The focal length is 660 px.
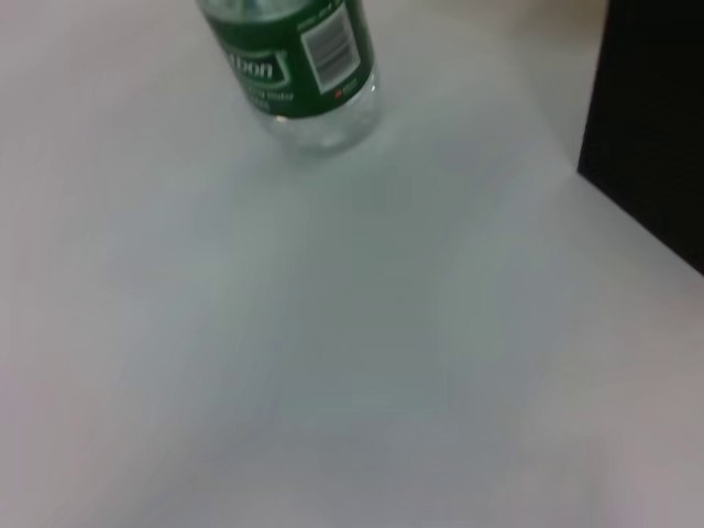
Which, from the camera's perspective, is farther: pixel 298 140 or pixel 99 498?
pixel 298 140

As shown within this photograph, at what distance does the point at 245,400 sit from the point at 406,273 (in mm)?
79

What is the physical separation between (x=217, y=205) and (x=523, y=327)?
14.2cm

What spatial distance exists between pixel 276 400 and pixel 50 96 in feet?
0.704

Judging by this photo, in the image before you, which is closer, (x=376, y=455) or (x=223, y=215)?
(x=376, y=455)

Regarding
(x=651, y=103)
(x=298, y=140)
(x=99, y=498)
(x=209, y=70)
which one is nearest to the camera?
(x=651, y=103)

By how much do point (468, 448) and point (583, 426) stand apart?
39 mm

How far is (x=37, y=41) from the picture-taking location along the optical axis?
1.222 feet

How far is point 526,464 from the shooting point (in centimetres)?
22.2

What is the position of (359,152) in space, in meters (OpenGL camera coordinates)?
(0.000, 0.050, -0.294)

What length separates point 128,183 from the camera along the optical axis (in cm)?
31.1

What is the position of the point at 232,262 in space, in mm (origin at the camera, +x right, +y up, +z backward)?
(-53, 1, -280)

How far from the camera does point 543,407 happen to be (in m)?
0.230

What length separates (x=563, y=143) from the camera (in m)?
0.277

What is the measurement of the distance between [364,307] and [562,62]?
14.2 centimetres

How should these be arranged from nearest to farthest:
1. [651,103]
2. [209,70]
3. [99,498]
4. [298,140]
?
1. [651,103]
2. [99,498]
3. [298,140]
4. [209,70]

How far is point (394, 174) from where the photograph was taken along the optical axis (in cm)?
28.6

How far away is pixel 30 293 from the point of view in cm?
29.2

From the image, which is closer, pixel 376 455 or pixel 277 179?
pixel 376 455

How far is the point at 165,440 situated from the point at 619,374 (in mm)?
164

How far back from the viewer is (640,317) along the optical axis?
0.238 m

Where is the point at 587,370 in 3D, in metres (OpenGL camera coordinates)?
(0.079, -0.036, -0.233)

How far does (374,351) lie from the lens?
0.821ft
